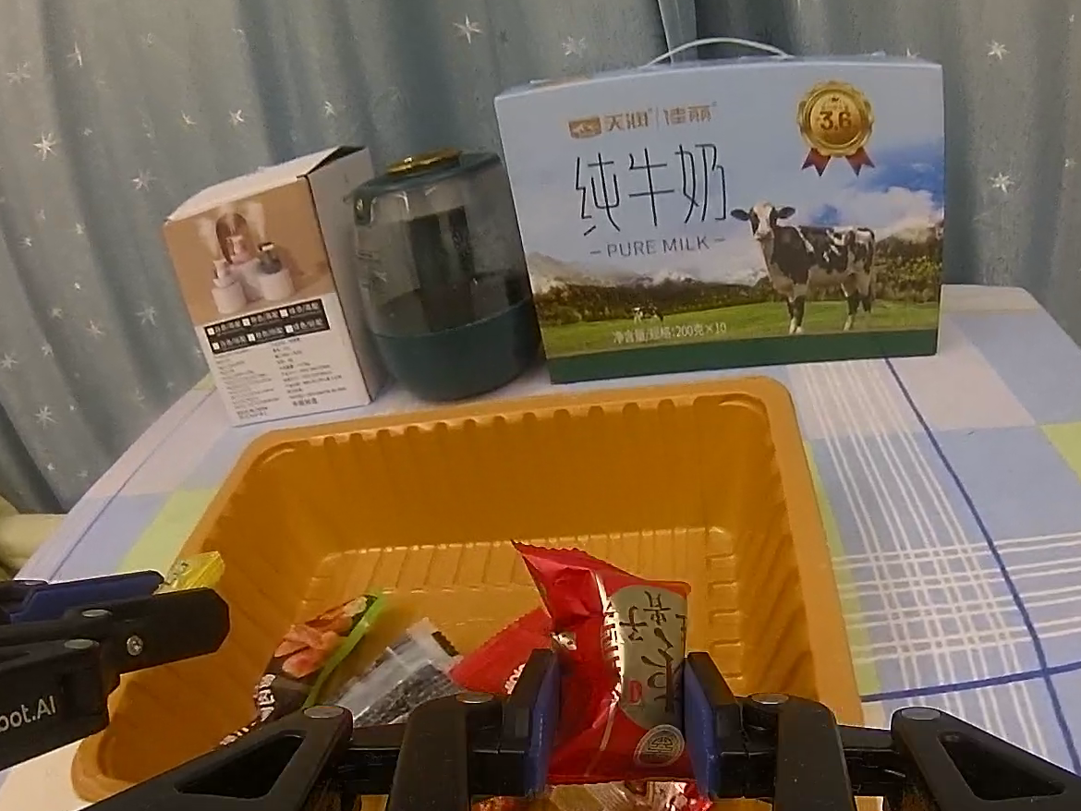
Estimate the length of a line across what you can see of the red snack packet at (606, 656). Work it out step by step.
Real span ≈ 4.4 cm
Edges: (601, 561), (614, 780)
Apparent span = √((614 − 601)² + (780 − 561)²) = 219 px
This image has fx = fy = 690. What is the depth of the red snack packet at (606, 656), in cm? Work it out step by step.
Depth = focal length × real span / apparent span = 690 × 4.4 / 219 = 13.9 cm
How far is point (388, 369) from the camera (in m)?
0.51
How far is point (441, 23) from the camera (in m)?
0.54
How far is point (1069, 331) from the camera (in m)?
0.60
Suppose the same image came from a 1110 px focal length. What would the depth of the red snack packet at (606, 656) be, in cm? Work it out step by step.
Depth = focal length × real span / apparent span = 1110 × 4.4 / 219 = 22.3 cm
